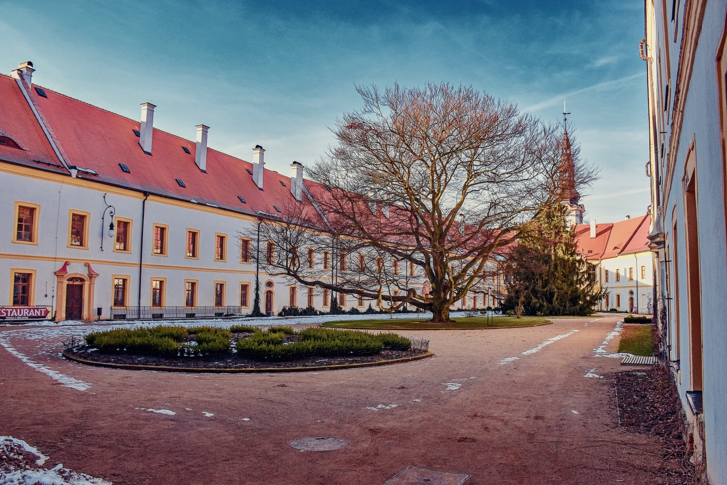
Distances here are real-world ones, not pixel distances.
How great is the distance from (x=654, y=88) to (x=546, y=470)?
15.5 metres

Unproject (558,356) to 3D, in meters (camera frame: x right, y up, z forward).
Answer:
(5.47, -3.19, 15.10)

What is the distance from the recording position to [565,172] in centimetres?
2689

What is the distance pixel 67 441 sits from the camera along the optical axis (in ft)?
18.8

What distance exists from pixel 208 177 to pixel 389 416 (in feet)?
128

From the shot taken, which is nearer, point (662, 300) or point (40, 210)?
point (662, 300)

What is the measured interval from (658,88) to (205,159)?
37026 millimetres

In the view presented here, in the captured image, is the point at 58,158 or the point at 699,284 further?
the point at 58,158

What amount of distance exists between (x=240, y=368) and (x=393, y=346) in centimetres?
502

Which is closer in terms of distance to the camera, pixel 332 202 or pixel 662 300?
pixel 662 300

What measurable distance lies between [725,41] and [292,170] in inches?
2077

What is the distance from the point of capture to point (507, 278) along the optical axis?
133ft

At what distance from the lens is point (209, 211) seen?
133ft

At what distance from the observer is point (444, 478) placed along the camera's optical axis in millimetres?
4855

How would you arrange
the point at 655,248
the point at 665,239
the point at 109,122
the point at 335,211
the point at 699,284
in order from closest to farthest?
1. the point at 699,284
2. the point at 665,239
3. the point at 655,248
4. the point at 335,211
5. the point at 109,122

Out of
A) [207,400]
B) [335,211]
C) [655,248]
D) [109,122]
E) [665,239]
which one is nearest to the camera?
[207,400]

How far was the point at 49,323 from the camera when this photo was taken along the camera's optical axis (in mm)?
27109

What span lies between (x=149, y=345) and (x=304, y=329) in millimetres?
4833

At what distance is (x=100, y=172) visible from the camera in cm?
3303

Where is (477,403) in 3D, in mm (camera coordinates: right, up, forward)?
(1774, -2497, 8367)

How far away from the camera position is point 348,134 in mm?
27188

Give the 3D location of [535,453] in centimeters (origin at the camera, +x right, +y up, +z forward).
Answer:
(183, -224, 573)

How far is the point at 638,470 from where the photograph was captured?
517cm
